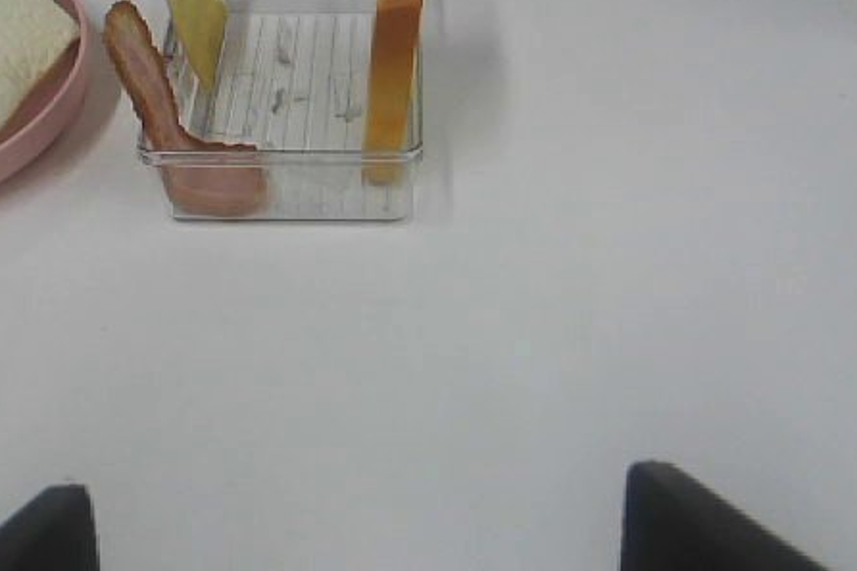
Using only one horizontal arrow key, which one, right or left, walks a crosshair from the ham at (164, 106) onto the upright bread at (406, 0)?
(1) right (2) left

(1) right

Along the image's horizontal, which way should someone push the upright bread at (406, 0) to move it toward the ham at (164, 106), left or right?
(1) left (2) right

(1) left

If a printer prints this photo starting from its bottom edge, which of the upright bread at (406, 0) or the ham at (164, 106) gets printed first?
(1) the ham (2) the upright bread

(1) the ham

